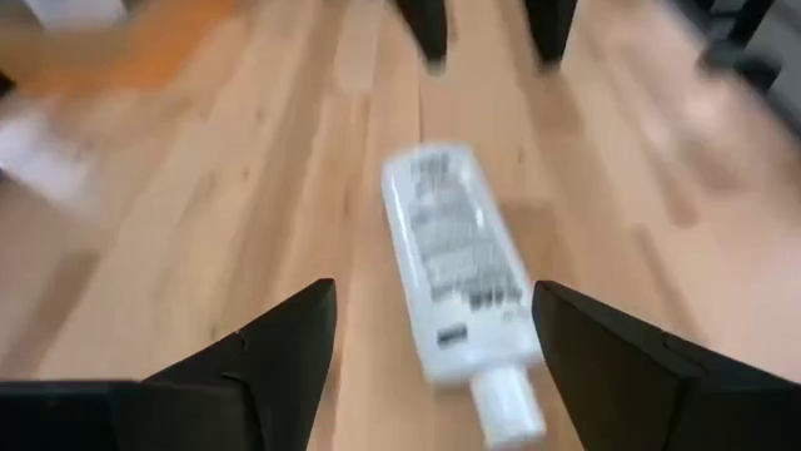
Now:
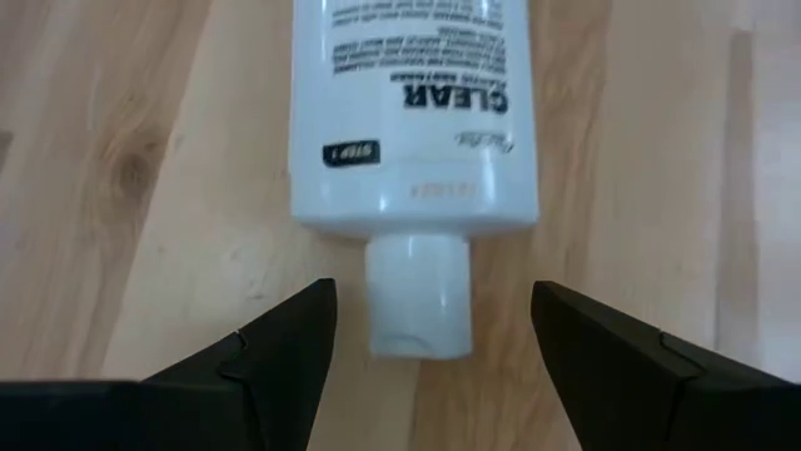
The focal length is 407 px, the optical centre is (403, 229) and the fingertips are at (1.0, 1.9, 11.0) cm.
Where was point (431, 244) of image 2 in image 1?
[505, 372]
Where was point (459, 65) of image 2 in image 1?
[492, 283]
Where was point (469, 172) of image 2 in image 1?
[512, 330]
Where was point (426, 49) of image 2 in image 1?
[474, 279]
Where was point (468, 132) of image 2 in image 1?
[506, 311]
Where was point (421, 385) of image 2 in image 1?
out of view
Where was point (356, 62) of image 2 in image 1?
[443, 292]
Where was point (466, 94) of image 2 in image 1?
[499, 295]
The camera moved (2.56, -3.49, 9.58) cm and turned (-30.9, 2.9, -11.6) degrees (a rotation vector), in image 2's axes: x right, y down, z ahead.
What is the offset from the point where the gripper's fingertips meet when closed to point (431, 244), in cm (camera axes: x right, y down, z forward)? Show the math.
In image 1: (505, 372)
Lens distortion: small
With the camera's turn undone = (505, 372) rotated by (30.9, -2.9, 11.6) degrees = (472, 162)
Parallax in y = 162 − 244 = -82 px
Pixels from centre = 162 − 229 = -67 px
Depth = (focal length × move down − pixels from centre × move ahead) ÷ parallax = (407 × (-3.49) − (-67) × 9.58) ÷ (-82) = (-1420.43 − (-641.86)) ÷ (-82) = -778.57 ÷ (-82) = 9.5 cm
Right of the camera = (x − centre x) × depth ÷ focal length = (431 − 403) × 9.5 ÷ 407 = 0.7 cm
Down from the camera = (y − centre y) × depth ÷ focal length = (244 − 229) × 9.5 ÷ 407 = 0.4 cm
From the fingertips = (right, down, depth) − fingertips = (0.7, 0.4, 9.5) − (1.0, 1.9, 11.0) = (-0.3, -1.5, -1.5) cm
Would the fingertips close on that exact spot? no
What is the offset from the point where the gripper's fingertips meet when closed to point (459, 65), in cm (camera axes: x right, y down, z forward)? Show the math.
In image 1: (492, 283)
Lens distortion: small
With the camera's turn undone = (492, 283) rotated by (30.9, -2.9, 11.6) degrees = (486, 72)
Parallax in x = 486 − 459 = 27 px
Pixels from centre = 486 − 403 = 83 px
Depth = (focal length × move right − pixels from centre × move ahead) ÷ parallax = (407 × 2.56 − 83 × 9.58) ÷ 27 = (1041.92 − 795.14) ÷ 27 = 246.78 ÷ 27 = 9.1 cm
Right of the camera = (x − centre x) × depth ÷ focal length = (459 − 403) × 9.1 ÷ 407 = 1.3 cm
Down from the camera = (y − centre y) × depth ÷ focal length = (65 − 229) × 9.1 ÷ 407 = -3.7 cm
From the fingertips = (right, down, depth) − fingertips = (1.3, -3.7, 9.1) − (1.0, 1.9, 11.0) = (0.3, -5.6, -1.9) cm
Would the fingertips close on that exact spot? no
